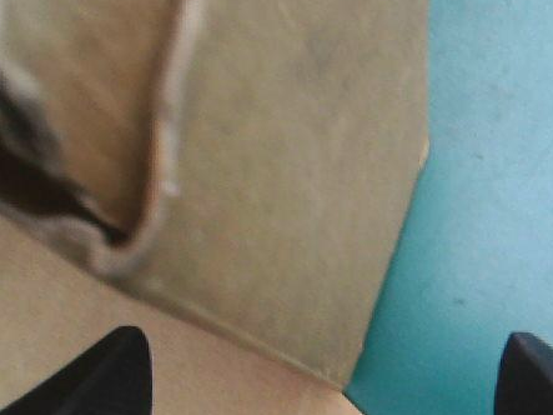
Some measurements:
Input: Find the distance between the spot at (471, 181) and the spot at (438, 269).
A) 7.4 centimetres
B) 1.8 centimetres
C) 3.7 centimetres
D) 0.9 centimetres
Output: C
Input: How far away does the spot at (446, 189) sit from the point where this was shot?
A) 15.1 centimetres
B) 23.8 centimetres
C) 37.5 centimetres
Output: B
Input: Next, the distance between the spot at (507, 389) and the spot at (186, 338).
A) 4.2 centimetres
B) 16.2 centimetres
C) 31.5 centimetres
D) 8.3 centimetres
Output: B
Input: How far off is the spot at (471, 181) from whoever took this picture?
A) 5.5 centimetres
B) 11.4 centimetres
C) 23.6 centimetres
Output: C
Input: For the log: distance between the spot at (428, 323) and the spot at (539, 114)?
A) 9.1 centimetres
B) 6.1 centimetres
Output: A
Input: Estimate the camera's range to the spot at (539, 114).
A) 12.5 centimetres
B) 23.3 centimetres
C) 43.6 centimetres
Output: B
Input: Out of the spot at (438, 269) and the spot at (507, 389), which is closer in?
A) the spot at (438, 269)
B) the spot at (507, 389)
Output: B
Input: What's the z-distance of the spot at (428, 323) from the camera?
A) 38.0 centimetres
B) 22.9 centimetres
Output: B
